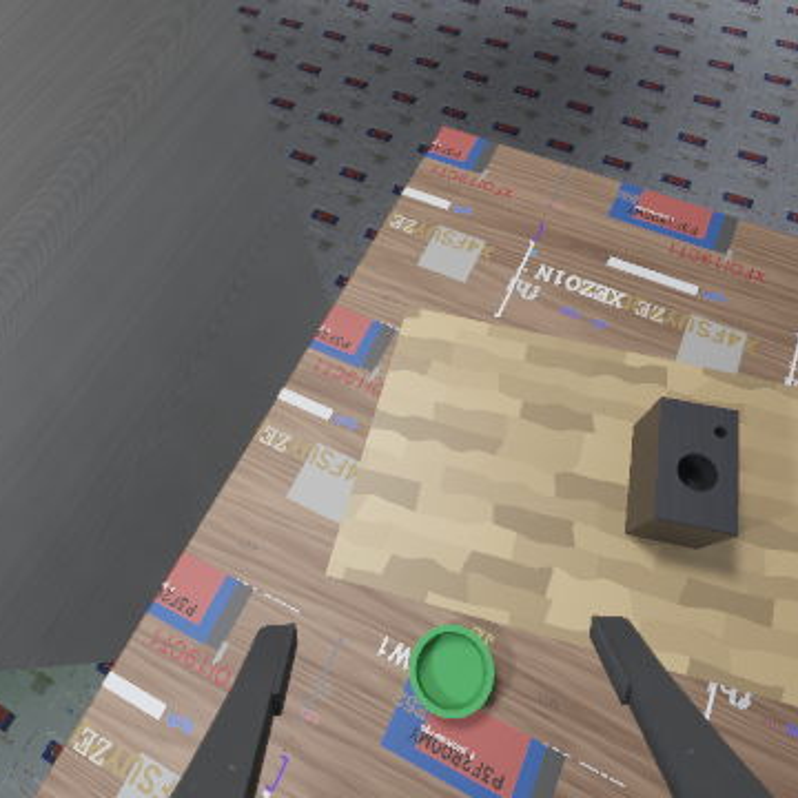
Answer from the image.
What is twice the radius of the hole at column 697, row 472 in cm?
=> 2.4 cm
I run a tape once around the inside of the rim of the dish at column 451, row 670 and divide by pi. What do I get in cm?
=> 4.3 cm
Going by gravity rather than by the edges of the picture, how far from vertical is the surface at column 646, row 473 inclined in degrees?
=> 1°
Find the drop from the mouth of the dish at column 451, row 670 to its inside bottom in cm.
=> 1.5 cm
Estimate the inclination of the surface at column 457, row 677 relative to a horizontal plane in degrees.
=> 0°
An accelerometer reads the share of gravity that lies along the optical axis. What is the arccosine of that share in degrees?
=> 23°
